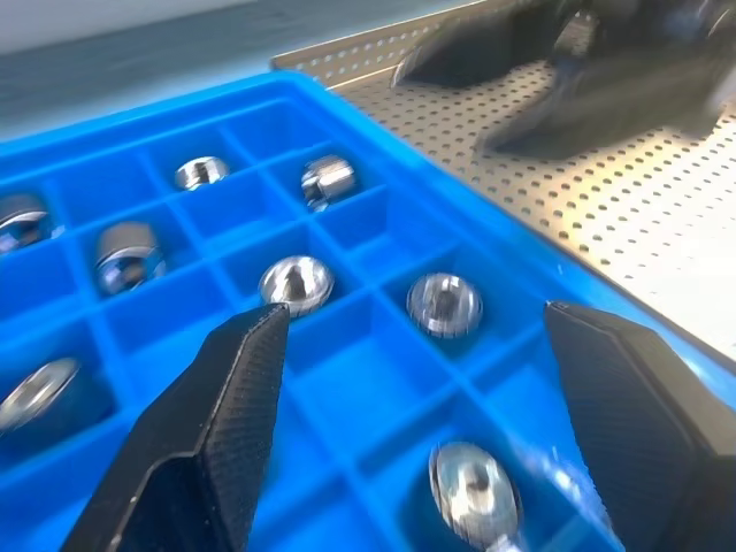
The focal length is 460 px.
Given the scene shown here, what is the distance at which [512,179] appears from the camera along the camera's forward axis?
35.0 centimetres

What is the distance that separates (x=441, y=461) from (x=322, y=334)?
7.4cm

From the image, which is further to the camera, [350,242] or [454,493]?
[350,242]

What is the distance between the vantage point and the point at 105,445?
0.157m

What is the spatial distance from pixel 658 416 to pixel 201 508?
6.8cm

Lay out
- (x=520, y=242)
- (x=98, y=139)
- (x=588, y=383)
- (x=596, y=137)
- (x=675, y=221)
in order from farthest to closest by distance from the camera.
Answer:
(x=675, y=221) > (x=98, y=139) > (x=520, y=242) > (x=596, y=137) > (x=588, y=383)

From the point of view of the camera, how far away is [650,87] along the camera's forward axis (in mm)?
132

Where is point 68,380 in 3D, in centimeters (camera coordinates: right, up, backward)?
(-11.7, -3.9, -17.2)

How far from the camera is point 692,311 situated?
25.3 centimetres

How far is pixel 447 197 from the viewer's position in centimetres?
21.7

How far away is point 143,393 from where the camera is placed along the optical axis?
187 mm

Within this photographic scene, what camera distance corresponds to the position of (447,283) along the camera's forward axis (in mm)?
211

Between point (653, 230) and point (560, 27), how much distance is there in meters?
0.193

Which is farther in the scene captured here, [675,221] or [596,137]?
[675,221]

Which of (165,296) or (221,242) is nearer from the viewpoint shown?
(165,296)

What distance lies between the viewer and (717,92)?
138 mm

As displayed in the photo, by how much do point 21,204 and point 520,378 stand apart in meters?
0.257

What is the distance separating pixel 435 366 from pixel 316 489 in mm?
63

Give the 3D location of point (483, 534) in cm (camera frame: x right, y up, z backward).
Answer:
(3.7, -8.4, -14.6)

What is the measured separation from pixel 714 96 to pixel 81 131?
278mm

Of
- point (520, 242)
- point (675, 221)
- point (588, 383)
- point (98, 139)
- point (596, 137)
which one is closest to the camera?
point (588, 383)

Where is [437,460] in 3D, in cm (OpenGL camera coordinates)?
(2.4, -6.4, -15.8)

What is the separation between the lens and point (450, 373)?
0.172 m
